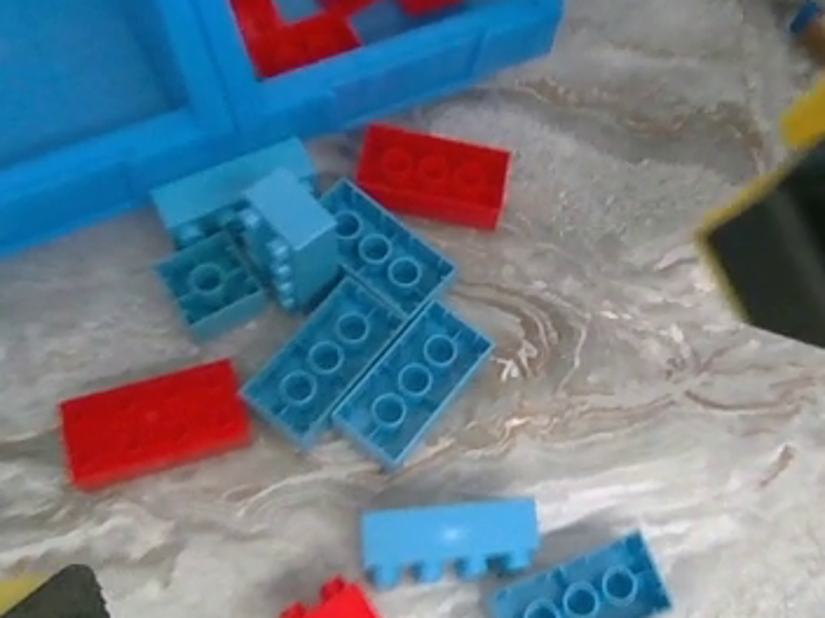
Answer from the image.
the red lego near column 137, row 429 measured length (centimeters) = 6.2
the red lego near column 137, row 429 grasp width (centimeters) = 3.3
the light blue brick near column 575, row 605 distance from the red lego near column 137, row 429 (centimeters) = 17.4
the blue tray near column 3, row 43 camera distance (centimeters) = 41.0
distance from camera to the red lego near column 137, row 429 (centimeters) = 33.6
